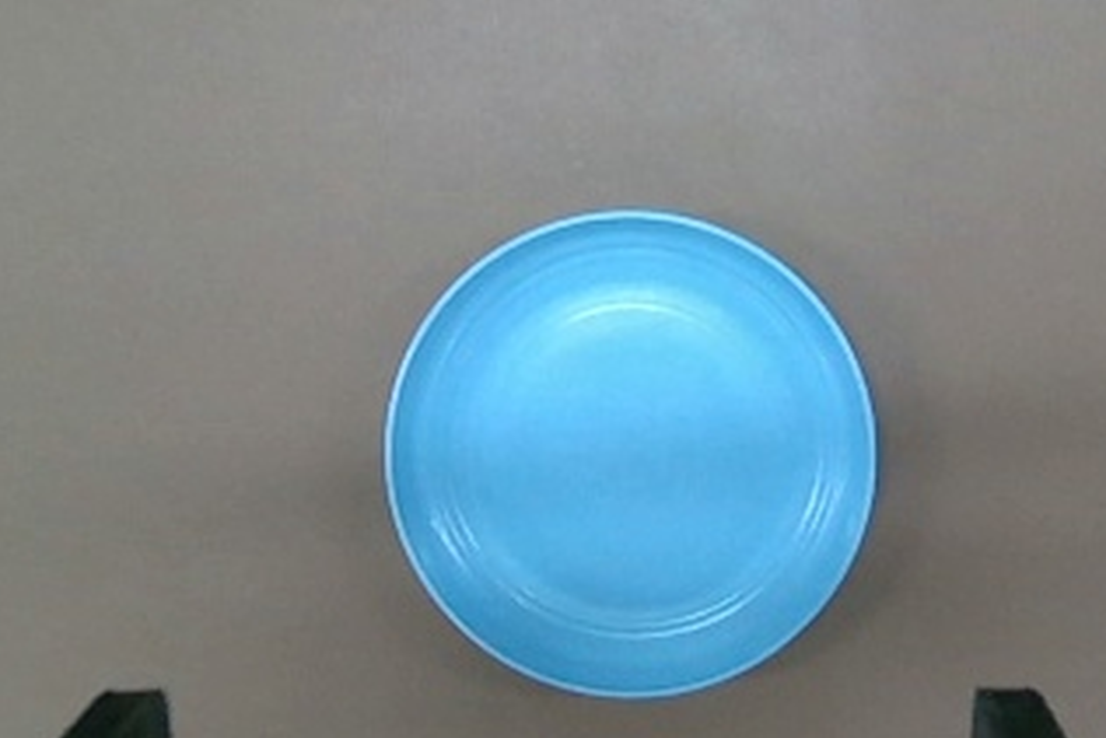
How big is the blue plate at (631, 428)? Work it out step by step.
True span ≈ 19.7 cm
Edge pixels: (386, 456), (873, 456)
Span in the image = 873 − 386 = 487 px
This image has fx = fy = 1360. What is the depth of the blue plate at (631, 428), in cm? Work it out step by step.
Distance from the camera = focal length × true span / span in the image = 1360 × 19.7 / 487 = 55.0 cm
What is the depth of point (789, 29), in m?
0.566
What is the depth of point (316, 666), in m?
0.573
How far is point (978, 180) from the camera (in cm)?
56.5
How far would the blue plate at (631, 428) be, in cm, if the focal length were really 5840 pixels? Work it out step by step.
Distance from the camera = focal length × true span / span in the image = 5840 × 19.7 / 487 = 236.2 cm
